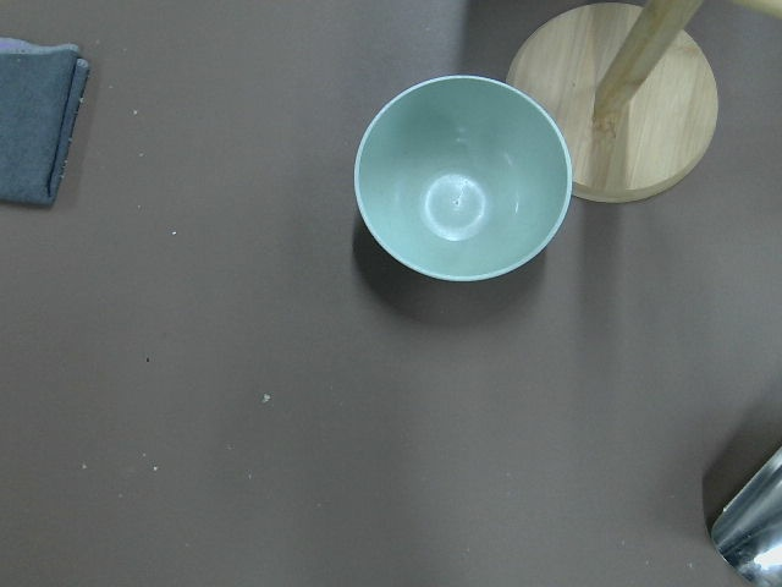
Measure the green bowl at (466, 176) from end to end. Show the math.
True size ≈ 13.4 cm
Opposite edges: (354, 178), (571, 178)
Apparent size = 571 - 354 = 217 px
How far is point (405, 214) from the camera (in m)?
0.39
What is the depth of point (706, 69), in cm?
40.4
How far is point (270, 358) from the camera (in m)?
0.39
